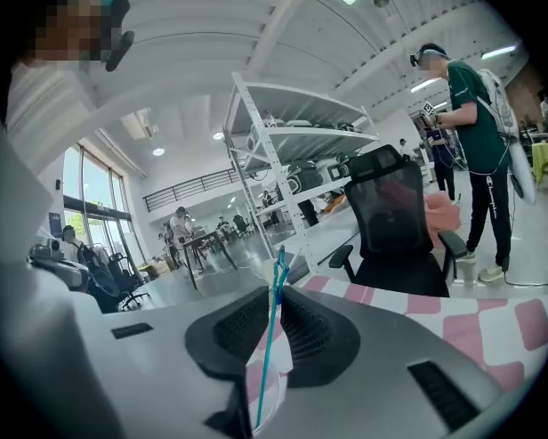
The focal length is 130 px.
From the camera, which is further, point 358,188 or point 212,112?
point 212,112

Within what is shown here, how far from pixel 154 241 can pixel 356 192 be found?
7.615m

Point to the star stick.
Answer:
(269,336)

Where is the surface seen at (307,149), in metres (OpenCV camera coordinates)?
(0.325, -0.689, 1.207)

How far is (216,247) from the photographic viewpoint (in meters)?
4.811

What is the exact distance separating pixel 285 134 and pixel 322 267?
1.393 m

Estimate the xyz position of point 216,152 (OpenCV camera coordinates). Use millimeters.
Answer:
(-2990, -3483, 6282)

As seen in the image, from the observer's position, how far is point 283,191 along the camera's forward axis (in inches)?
28.05

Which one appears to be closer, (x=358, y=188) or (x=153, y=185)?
(x=358, y=188)

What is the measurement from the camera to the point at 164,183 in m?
5.471

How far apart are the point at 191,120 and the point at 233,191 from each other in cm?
389.1

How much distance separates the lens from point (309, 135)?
0.875 meters

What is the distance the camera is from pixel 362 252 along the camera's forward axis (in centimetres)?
84.8

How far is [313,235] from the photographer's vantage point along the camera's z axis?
1.180m

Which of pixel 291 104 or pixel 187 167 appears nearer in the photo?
pixel 291 104

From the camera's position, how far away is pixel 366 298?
23.2 cm

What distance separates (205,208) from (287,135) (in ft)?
21.743

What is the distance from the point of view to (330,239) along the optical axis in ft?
2.998
